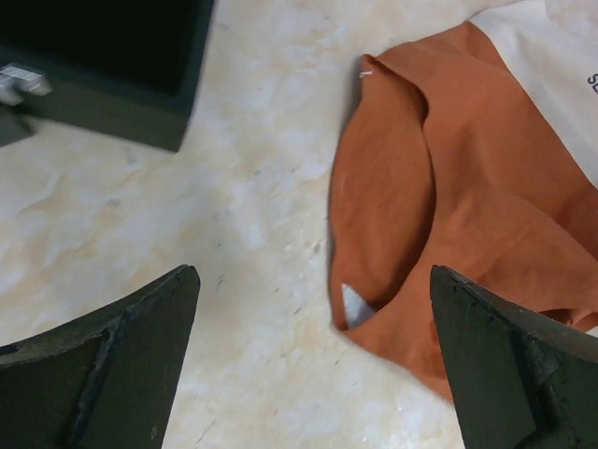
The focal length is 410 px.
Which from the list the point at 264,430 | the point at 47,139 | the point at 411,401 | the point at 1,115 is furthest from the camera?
the point at 411,401

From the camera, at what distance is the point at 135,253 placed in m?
0.212

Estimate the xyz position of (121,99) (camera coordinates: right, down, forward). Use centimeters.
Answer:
(-6.2, -4.4, 14.3)

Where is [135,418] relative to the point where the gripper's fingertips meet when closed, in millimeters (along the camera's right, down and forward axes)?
(-45, 29, -49)

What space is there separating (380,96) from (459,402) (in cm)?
19.7

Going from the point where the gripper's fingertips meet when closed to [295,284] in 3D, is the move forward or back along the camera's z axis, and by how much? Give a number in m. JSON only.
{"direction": "forward", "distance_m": 0.093}

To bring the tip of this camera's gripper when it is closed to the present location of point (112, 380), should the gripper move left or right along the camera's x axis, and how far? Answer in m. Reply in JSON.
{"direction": "left", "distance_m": 0.046}

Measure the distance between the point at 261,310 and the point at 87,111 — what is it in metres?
0.134

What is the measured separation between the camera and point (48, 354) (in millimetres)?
70

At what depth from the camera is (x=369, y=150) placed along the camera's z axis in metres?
0.260

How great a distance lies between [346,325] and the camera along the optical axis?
252 mm

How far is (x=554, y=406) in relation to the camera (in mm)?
70

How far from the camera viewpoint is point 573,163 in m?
0.306

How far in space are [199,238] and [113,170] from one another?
0.055 metres

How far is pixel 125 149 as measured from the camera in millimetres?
211

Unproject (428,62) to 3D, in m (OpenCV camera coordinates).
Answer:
(0.086, -0.108, 0.265)

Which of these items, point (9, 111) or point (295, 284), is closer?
point (9, 111)

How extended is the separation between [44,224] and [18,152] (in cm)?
3.7

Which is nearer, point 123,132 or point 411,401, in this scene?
point 123,132

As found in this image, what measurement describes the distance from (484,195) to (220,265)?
17.9 cm

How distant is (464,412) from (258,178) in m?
0.163

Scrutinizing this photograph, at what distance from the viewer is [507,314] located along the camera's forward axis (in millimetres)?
98

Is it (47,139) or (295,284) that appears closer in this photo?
(47,139)

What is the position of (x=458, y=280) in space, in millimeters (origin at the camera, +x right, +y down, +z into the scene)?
(50, 17, 125)

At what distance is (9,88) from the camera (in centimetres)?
13.7

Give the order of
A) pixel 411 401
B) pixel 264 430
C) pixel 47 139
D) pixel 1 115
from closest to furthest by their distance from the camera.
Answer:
pixel 1 115
pixel 47 139
pixel 264 430
pixel 411 401

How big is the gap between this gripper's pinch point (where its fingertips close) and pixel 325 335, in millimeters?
111
